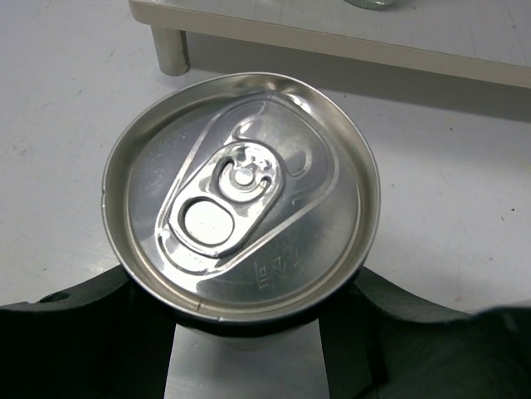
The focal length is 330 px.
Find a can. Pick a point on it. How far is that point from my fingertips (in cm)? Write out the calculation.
Where the fingertips would meet: pixel (251, 240), depth ≈ 14.9 cm
Can: pixel (241, 203), depth ≈ 9.9 cm
Forward = object depth − fingertip depth = 9.9 − 14.9 = -5.0 cm
Right of the fingertips ≈ -0.1 cm
Down from the fingertips ≈ -1.7 cm
Distance = √(forward² + right² + down²) = √((-5.0)² + (-0.1)² + (-1.7)²) = 5.3 cm
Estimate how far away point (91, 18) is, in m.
0.28
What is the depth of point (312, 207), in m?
0.10
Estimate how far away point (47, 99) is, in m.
0.24
